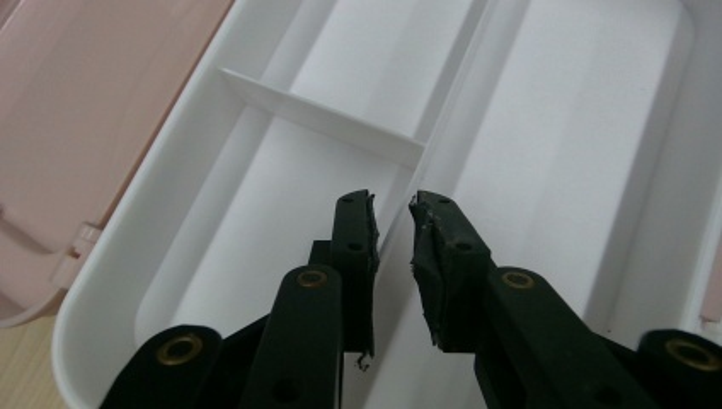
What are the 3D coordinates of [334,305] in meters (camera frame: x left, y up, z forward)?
(0.005, -0.017, 0.063)

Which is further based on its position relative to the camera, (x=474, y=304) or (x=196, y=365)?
(x=474, y=304)

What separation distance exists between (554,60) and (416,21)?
69 millimetres

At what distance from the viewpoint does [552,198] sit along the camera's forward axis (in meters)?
0.164

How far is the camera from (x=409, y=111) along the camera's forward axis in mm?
175

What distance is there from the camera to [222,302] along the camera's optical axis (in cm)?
16.4

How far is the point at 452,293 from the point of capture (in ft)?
0.252

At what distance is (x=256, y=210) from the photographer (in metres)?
0.170

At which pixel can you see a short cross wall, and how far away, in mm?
(326, 120), 162 mm

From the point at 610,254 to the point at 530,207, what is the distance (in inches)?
1.50

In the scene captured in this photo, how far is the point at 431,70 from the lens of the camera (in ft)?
0.586

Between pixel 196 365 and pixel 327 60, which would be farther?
pixel 327 60

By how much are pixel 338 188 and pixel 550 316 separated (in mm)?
119

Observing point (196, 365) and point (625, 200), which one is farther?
point (625, 200)

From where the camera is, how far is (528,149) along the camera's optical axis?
169 mm

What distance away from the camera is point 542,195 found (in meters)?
0.165

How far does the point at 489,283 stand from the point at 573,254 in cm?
11.0

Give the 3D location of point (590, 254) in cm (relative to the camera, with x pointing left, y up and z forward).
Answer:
(-9.8, -2.1, 15.8)

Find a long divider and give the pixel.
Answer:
(443, 111)
